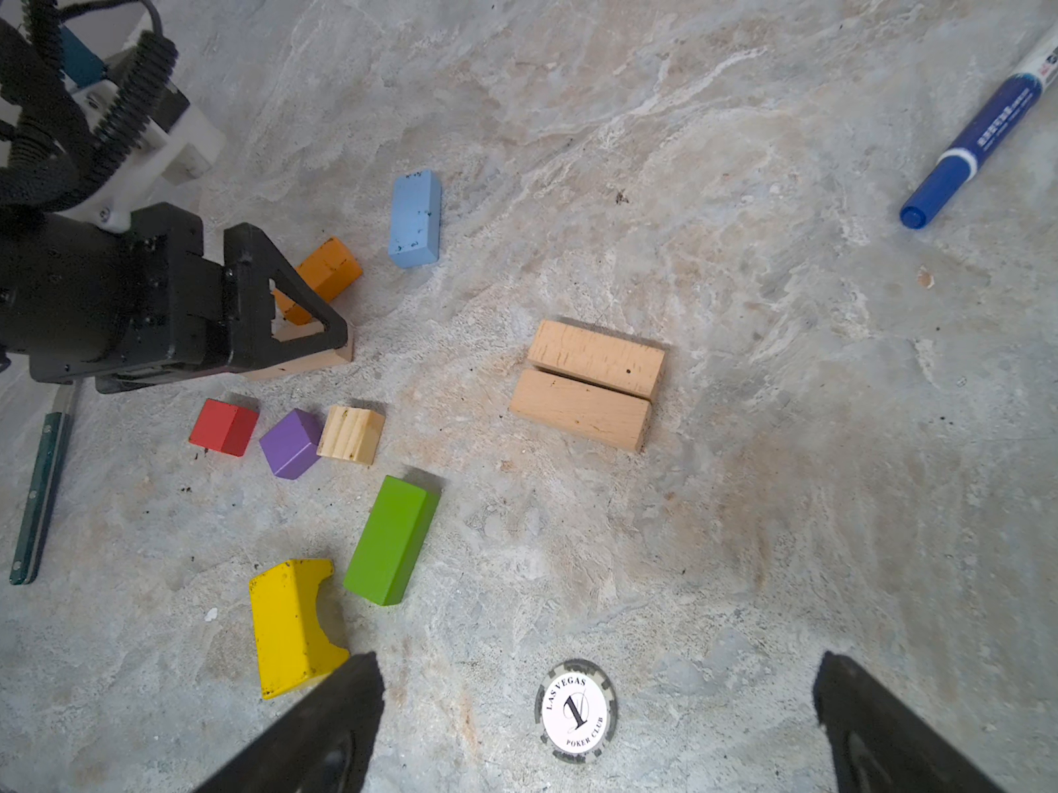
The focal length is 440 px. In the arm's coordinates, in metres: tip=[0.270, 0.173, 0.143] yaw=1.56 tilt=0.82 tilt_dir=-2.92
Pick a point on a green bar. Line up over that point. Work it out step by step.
Green bar: at (391, 540)
Spot straight below the gripper: (653, 629)
Offset right in the picture ≈ -0.138 m
Offset up in the picture ≈ 0.042 m
Picture right, in the arm's axes = (cos(yaw), sin(yaw)) = (cos(1.56), sin(1.56)) = (0.011, 1.000)
Picture up, in the arm's axes = (-sin(yaw), cos(yaw)) = (-1.000, 0.011)
Move = offset right × picture right + offset up × picture up = -0.138 × (0.011, 1.000) + 0.042 × (-1.000, 0.011) = (-0.044, -0.138) m
Target = tip + move = (0.270, 0.173) + (-0.044, -0.138) = (0.226, 0.035) m
Distance to move = √((-0.044)² + (-0.138)²) = 0.145 m
Already lined up (within 0.02 m)? 0.145 ≥ 0.02, so no
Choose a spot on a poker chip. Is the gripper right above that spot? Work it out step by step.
Poker chip: at (576, 703)
Spot straight below the gripper: (653, 629)
Offset right in the picture ≈ -0.038 m
Offset up in the picture ≈ -0.030 m
Picture right, in the arm's axes = (cos(yaw), sin(yaw)) = (cos(1.56), sin(1.56)) = (0.011, 1.000)
Picture up, in the arm's axes = (-sin(yaw), cos(yaw)) = (-1.000, 0.011)
Move = offset right × picture right + offset up × picture up = -0.038 × (0.011, 1.000) + (-0.030) × (-1.000, 0.011) = (0.030, -0.038) m
Target = tip + move = (0.270, 0.173) + (0.030, -0.038) = (0.300, 0.135) m
Distance to move = √(0.030² + (-0.038)²) = 0.048 m
Lined up (within 0.02 m)? 0.048 ≥ 0.02, so no
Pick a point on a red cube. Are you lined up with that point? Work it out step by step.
Red cube: at (228, 422)
Spot straight below the gripper: (653, 629)
Offset right in the picture ≈ -0.269 m
Offset up in the picture ≈ 0.115 m
Picture right, in the arm's axes = (cos(yaw), sin(yaw)) = (cos(1.56), sin(1.56)) = (0.011, 1.000)
Picture up, in the arm's axes = (-sin(yaw), cos(yaw)) = (-1.000, 0.011)
Move = offset right × picture right + offset up × picture up = -0.269 × (0.011, 1.000) + 0.115 × (-1.000, 0.011) = (-0.118, -0.268) m
Target = tip + move = (0.270, 0.173) + (-0.118, -0.268) = (0.152, -0.095) m
Distance to move = √((-0.118)² + (-0.268)²) = 0.293 m
Lined up (within 0.02 m)? 0.293 ≥ 0.02, so no
